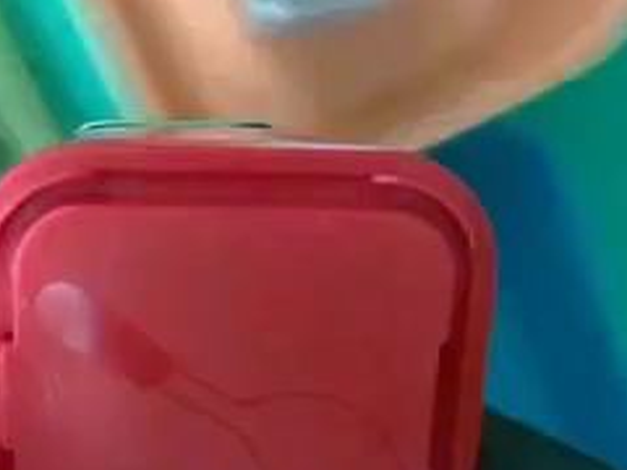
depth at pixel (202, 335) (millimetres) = 74
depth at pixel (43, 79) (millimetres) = 300
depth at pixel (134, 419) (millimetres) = 73
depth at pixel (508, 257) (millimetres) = 331
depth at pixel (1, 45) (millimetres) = 297
